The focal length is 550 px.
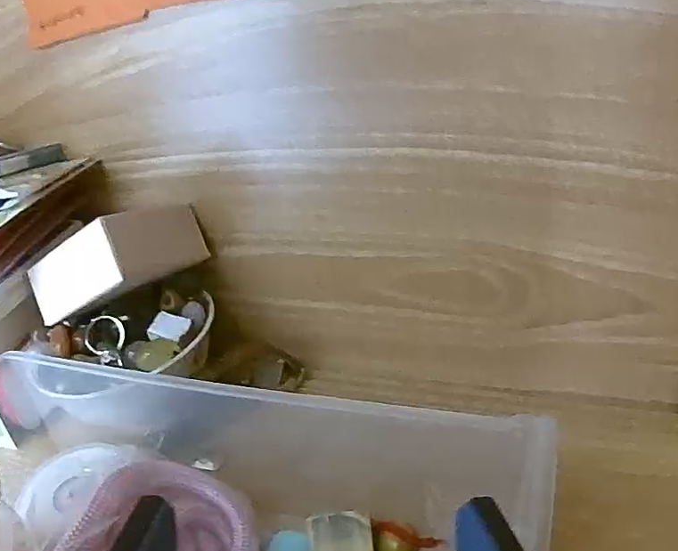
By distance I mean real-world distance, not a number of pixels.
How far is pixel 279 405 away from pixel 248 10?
17.9 centimetres

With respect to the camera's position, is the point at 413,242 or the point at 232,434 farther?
the point at 413,242

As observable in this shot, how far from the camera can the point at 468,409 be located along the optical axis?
11.30 inches

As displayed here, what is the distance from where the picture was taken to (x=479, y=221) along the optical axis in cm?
25.4

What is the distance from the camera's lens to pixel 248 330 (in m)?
0.325

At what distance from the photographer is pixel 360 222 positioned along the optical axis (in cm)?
27.4

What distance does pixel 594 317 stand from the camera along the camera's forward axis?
0.255 m

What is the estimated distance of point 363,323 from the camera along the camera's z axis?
0.982 ft

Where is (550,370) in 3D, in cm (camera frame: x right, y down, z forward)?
(11.3, 4.7, 27.6)

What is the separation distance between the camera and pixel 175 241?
0.918ft

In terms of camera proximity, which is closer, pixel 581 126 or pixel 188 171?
pixel 581 126

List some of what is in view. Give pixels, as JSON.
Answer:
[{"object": "bagged pink rope", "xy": [198, 521]}, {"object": "clear plastic bin", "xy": [536, 458]}]

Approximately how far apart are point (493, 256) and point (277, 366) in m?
0.134

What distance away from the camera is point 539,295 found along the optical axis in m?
0.261

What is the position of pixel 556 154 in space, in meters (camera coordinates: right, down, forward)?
(0.095, -0.056, 0.227)

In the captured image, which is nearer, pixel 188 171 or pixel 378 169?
pixel 378 169

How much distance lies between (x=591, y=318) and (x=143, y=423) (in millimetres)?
220

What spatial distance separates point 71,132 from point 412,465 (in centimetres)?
26.8
